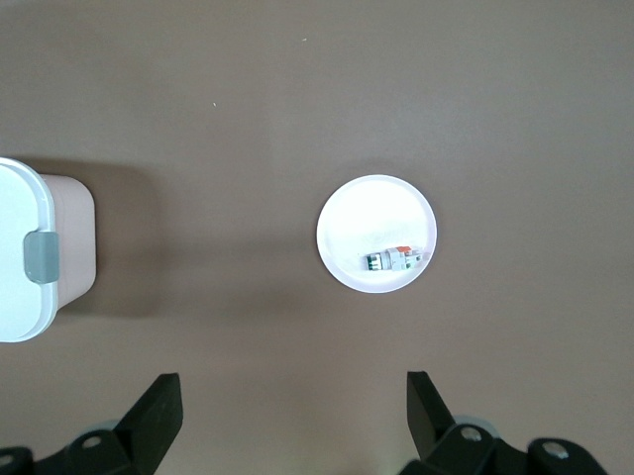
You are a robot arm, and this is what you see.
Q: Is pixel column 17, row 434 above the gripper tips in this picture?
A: no
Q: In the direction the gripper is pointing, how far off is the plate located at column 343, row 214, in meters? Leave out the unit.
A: 0.441
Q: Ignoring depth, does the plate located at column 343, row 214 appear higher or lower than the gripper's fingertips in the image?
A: higher
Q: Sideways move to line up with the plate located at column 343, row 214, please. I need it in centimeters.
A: right by 5.2
